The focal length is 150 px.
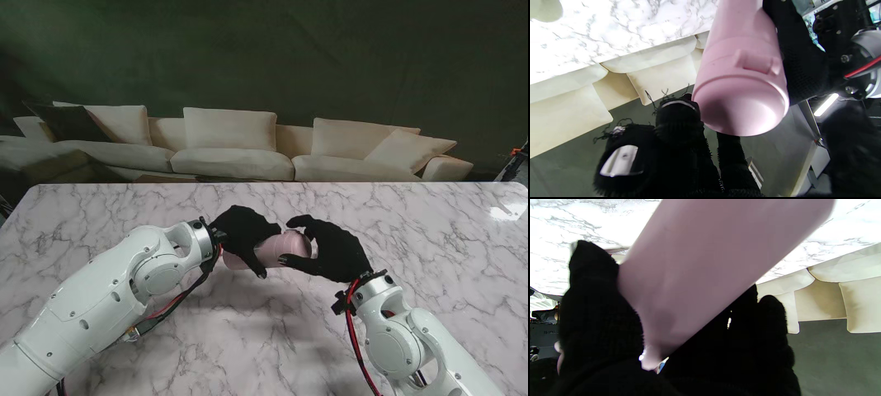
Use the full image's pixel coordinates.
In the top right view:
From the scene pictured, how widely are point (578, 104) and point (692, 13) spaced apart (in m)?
0.46

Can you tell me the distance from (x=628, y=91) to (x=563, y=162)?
29.7cm

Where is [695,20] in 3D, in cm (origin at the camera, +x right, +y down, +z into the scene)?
(-2.1, -25.0, 46.7)

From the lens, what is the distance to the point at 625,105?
1.884 ft

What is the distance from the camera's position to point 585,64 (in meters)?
0.40

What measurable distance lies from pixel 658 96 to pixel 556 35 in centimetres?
41.9

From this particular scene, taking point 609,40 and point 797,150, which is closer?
point 609,40

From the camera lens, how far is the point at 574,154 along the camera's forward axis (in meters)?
0.46

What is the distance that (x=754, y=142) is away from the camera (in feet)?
2.92

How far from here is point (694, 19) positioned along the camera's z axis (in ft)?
1.50

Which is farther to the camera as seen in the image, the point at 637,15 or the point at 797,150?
the point at 797,150

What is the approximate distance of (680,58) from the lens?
2.374 feet

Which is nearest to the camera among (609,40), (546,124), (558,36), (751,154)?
(558,36)

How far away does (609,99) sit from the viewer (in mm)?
551

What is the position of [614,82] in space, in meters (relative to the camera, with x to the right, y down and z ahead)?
(-0.333, -0.068, 0.569)

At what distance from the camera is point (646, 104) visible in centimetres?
61.9

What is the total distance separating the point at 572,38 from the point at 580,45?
0.03 meters
